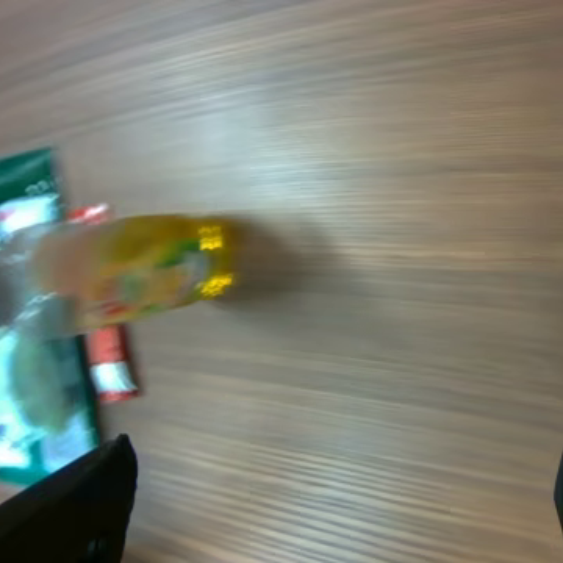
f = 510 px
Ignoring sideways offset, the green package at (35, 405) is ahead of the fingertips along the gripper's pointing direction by 24.1 cm.
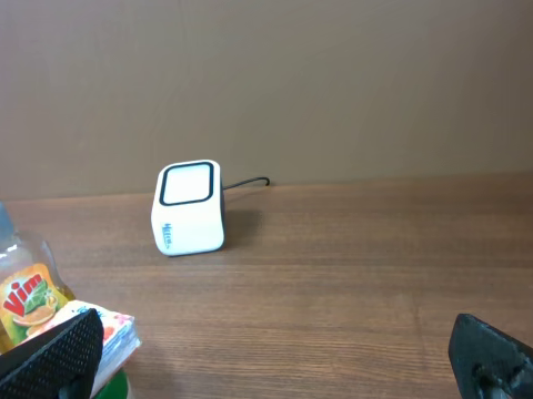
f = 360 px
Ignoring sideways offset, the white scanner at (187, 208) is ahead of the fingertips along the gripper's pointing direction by 33.5 cm.
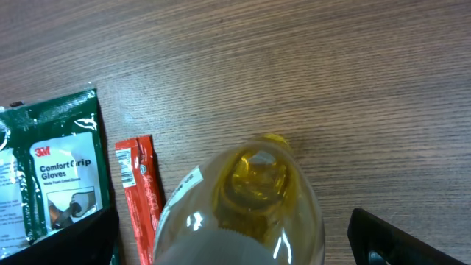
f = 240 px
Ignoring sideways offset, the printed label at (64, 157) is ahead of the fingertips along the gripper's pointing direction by 11.1 cm.
